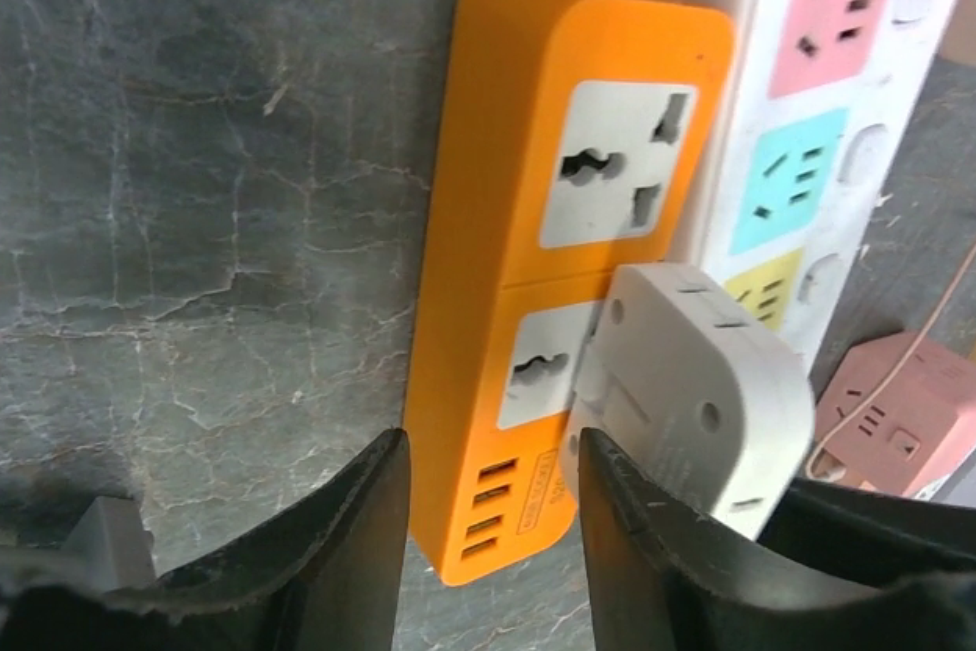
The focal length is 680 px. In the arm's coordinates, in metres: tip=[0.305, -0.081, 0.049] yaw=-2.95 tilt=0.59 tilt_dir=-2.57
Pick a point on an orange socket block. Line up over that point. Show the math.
Orange socket block: at (556, 36)
Going straight down, the gripper lands at: (452, 395)
Offset right in the picture ≈ 0.019 m
Offset up in the picture ≈ 0.079 m
Picture right, in the arm's axes = (cos(yaw), sin(yaw)) = (cos(-2.95), sin(-2.95)) = (-0.982, -0.190)
Picture up, in the arm's axes = (-sin(yaw), cos(yaw)) = (0.190, -0.982)
Move = offset right · picture right + offset up · picture up = 0.019 · (-0.982, -0.190) + 0.079 · (0.190, -0.982) = (-0.004, -0.081) m
New position = tip + move = (0.305, -0.081) + (-0.004, -0.081) = (0.301, -0.162) m
Distance to move = √((-0.004)² + (-0.081)²) = 0.081 m
Lined up already (within 0.02 m)? 0.081 ≥ 0.02, so no
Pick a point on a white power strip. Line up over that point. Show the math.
White power strip: at (695, 388)
Going straight down, the gripper lands at: (452, 395)
Offset right in the picture ≈ 0.028 m
Offset up in the picture ≈ 0.023 m
Picture right, in the arm's axes = (cos(yaw), sin(yaw)) = (cos(-2.95), sin(-2.95)) = (-0.982, -0.190)
Picture up, in the arm's axes = (-sin(yaw), cos(yaw)) = (0.190, -0.982)
Move = offset right · picture right + offset up · picture up = 0.028 · (-0.982, -0.190) + 0.023 · (0.190, -0.982) = (-0.023, -0.028) m
New position = tip + move = (0.305, -0.081) + (-0.023, -0.028) = (0.282, -0.109) m
Distance to move = √((-0.023)² + (-0.028)²) = 0.036 m
Lined up already (within 0.02 m)? 0.036 ≥ 0.02, so no
